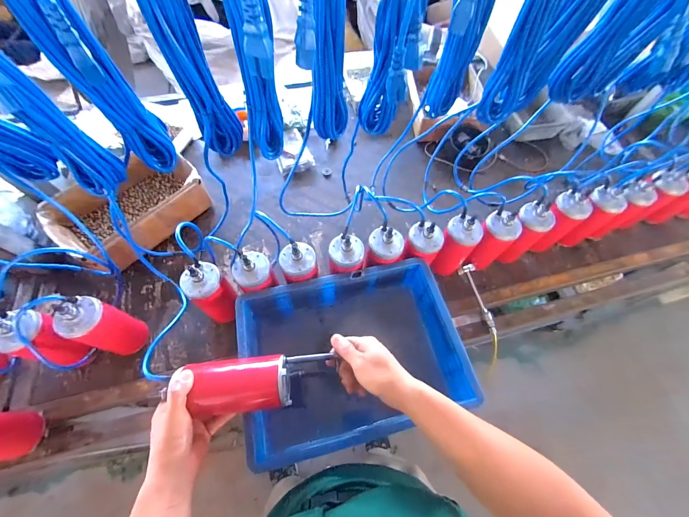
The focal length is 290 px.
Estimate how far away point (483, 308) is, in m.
0.702
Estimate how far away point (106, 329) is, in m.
0.532
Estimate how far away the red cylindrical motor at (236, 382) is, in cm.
45.8
